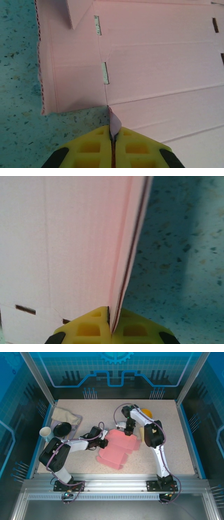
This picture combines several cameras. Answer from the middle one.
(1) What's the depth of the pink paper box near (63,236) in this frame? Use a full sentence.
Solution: The distance from the camera to the pink paper box near (63,236) is 9.6cm.
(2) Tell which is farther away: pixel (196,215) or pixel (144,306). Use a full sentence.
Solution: Depth comparison of pixel (196,215) and pixel (144,306): the farther is pixel (144,306).
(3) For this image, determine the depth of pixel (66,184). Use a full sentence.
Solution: Judging by eye, pixel (66,184) is 8.3cm from the camera.
